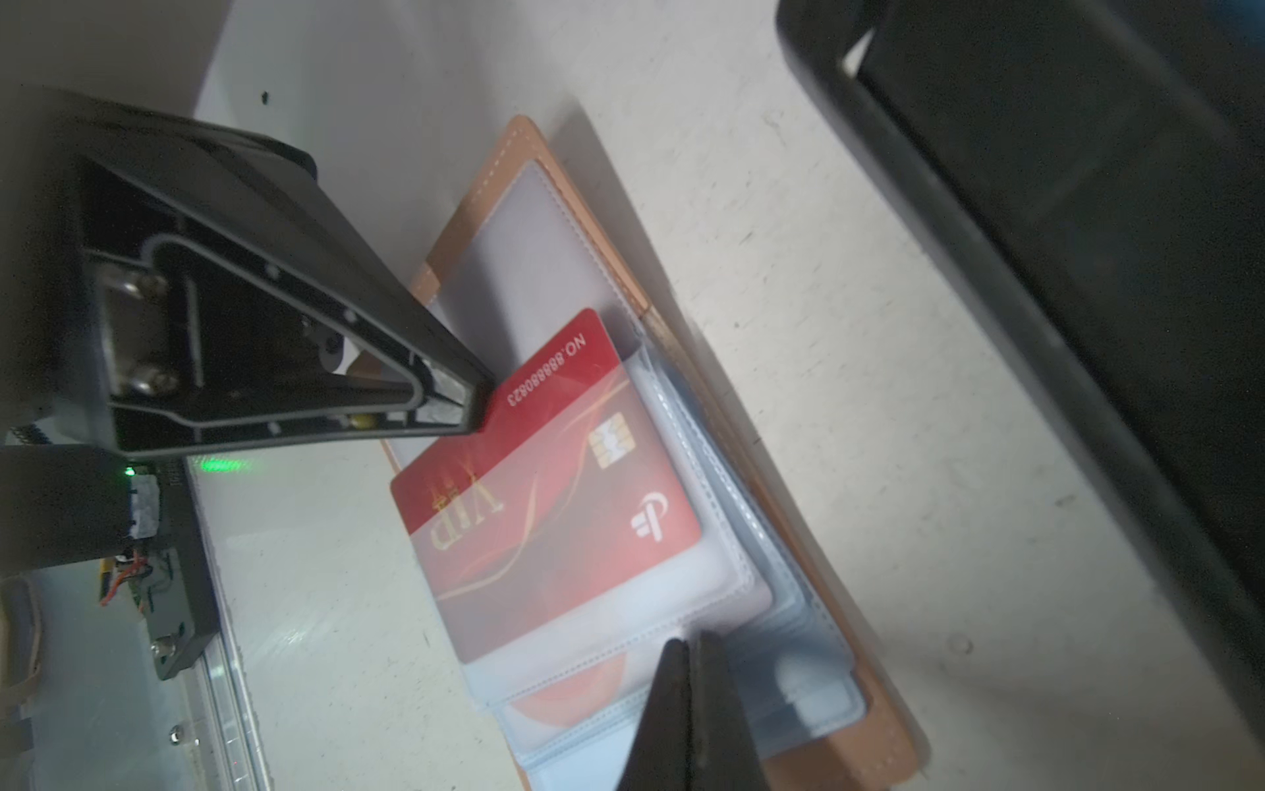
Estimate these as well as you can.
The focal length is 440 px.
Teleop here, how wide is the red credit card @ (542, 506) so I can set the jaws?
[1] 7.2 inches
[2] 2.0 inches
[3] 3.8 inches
[2]
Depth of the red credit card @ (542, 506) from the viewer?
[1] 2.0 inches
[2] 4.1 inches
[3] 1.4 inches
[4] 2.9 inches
[2]
